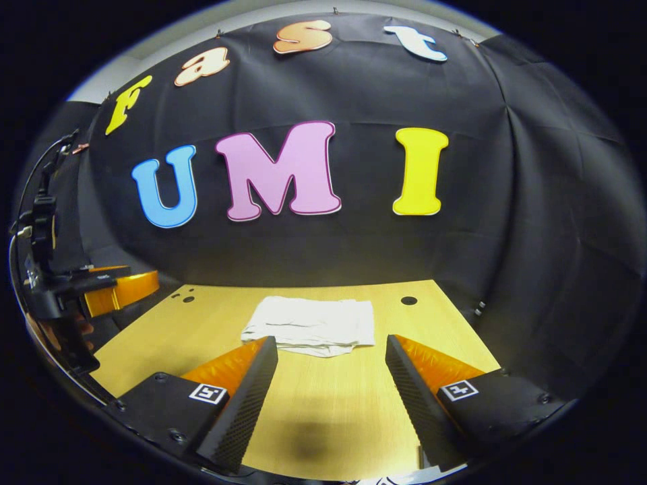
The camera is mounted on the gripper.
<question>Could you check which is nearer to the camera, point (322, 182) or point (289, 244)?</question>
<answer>Point (322, 182)</answer>
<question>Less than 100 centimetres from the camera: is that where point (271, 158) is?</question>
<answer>Yes</answer>
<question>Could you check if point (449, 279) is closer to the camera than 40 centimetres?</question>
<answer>No</answer>
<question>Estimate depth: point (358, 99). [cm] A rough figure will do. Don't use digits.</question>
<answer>Forty-seven centimetres</answer>
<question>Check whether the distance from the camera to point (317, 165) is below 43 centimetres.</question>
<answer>No</answer>
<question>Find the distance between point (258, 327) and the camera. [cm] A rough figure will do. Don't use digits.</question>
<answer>Fifty-six centimetres</answer>
